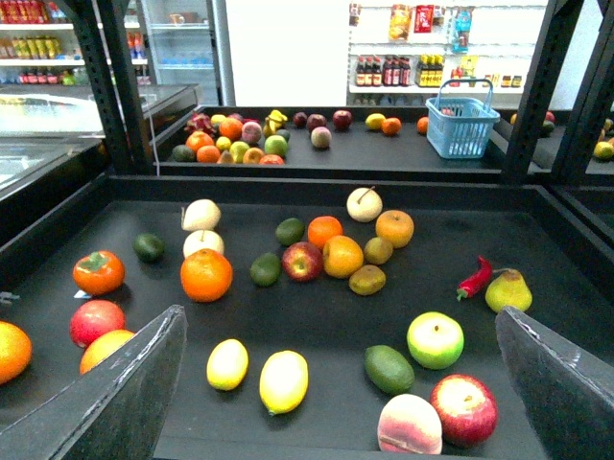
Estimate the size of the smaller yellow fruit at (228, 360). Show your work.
Physical span ≈ 7.5 cm
Edges: (224, 390), (231, 339)
Span in the image = √((231 − 224)² + (390 − 339)²) = 51 px
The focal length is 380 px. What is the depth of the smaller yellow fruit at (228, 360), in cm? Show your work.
Depth = focal length × physical span / span in the image = 380 × 7.5 / 51 = 55.9 cm
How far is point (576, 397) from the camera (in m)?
0.07
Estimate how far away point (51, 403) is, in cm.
6.5
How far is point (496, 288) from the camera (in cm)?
66.7
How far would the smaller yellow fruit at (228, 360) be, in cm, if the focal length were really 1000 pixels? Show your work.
Depth = focal length × physical span / span in the image = 1000 × 7.5 / 51 = 147.1 cm
